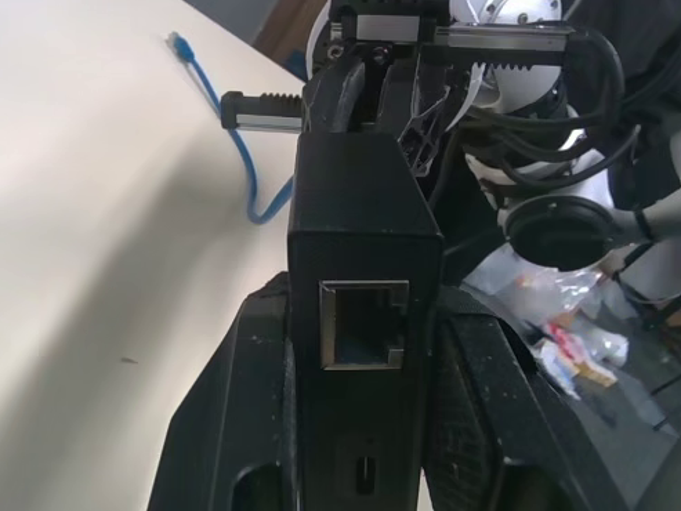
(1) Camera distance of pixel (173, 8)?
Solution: Around 54.9cm
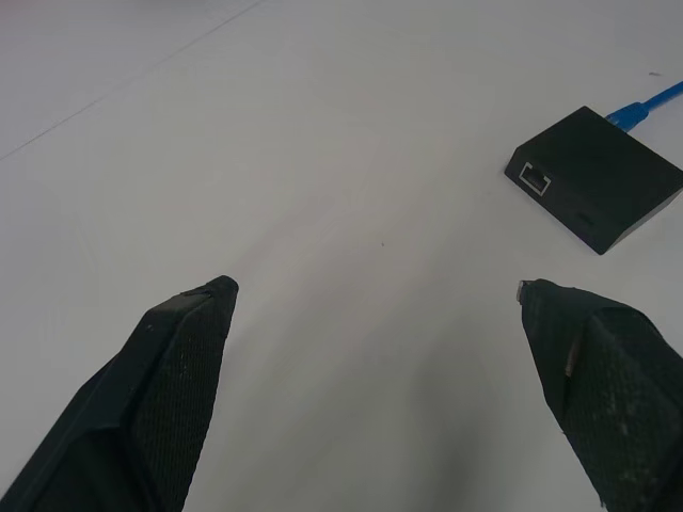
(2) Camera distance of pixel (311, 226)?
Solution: Around 18.4cm
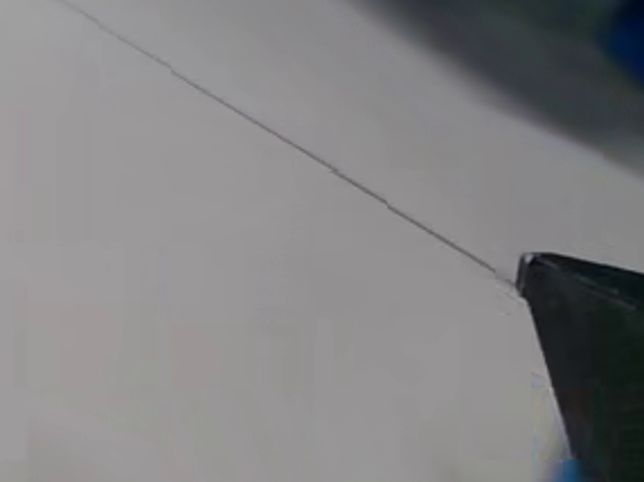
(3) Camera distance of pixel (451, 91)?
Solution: Around 27.7cm
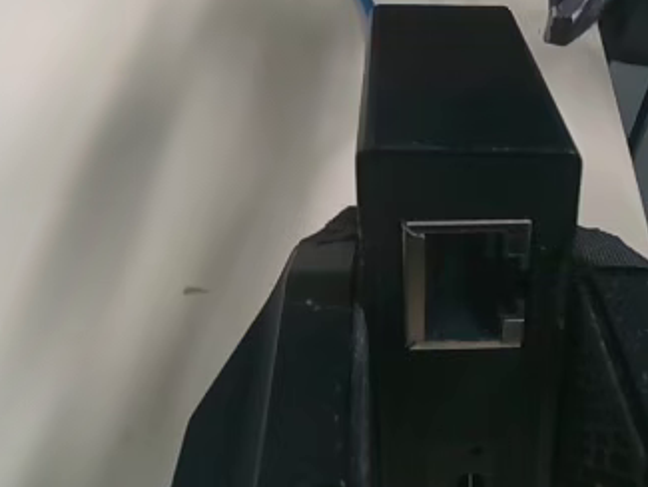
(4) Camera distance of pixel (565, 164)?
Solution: Around 7.1cm
